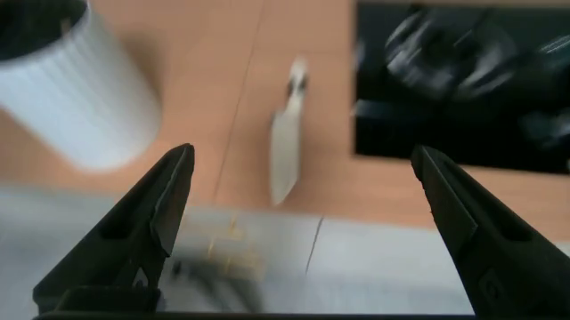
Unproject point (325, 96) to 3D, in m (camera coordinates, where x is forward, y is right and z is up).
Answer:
(0.512, 0.075, 0.111)

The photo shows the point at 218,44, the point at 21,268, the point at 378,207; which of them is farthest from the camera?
the point at 21,268

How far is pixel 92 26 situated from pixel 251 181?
0.271 meters

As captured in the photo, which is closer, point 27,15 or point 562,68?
point 27,15

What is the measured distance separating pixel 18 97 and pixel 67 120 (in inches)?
1.98

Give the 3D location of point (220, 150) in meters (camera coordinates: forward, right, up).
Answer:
(0.462, -0.099, 0.014)

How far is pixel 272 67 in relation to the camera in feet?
1.792

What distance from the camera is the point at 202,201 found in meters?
0.427

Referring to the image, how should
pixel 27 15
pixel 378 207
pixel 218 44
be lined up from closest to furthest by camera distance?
pixel 27 15 < pixel 378 207 < pixel 218 44

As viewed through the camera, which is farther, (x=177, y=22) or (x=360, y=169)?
(x=177, y=22)

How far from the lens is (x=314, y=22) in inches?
23.85

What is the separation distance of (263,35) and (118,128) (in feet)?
1.114

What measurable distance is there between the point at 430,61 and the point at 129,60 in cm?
51.0

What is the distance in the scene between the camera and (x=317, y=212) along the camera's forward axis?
421mm

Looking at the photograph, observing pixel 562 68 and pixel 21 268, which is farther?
pixel 21 268

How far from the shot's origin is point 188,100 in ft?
1.670

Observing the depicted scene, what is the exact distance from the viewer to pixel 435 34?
0.566 metres

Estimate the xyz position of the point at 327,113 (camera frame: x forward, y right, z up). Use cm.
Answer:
(49.5, 7.5, 7.8)

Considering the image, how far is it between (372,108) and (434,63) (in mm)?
162

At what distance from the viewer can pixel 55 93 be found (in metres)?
0.309

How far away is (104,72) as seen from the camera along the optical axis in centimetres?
34.5

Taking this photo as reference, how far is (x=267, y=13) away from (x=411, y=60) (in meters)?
0.312

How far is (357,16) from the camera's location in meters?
0.607
